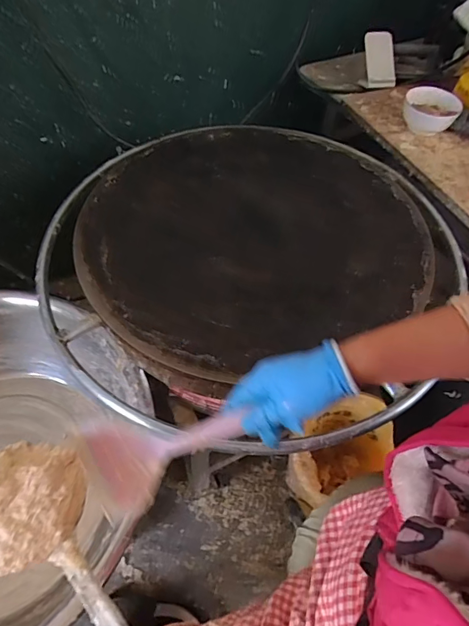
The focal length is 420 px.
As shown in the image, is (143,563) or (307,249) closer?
(307,249)

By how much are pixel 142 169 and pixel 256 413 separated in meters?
0.568

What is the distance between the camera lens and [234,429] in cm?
42.3

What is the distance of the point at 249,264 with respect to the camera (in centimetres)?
65.6

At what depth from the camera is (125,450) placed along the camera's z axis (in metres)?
0.453

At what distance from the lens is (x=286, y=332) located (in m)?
0.591

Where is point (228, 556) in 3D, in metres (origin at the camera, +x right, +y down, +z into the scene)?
(-0.013, 0.535, 0.929)

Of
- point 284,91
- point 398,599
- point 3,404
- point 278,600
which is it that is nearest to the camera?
point 398,599

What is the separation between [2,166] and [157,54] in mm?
472

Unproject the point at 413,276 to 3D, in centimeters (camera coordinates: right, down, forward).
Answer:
(27.8, -5.7, 65.5)

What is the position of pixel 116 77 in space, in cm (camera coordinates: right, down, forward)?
(-29.0, -57.5, 103.2)

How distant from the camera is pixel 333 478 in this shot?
991mm

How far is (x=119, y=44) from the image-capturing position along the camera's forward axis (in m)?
0.988

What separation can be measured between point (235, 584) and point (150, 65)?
123.2 centimetres

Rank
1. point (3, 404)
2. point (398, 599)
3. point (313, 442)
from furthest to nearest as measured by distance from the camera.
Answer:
point (3, 404), point (313, 442), point (398, 599)

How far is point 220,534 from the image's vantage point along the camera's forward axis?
95.2 centimetres

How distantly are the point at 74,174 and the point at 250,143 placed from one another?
540 mm

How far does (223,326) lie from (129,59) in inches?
31.60

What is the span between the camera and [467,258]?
97.1cm

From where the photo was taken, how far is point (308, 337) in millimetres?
587

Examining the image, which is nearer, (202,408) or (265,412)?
(265,412)

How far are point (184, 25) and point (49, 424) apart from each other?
3.253ft
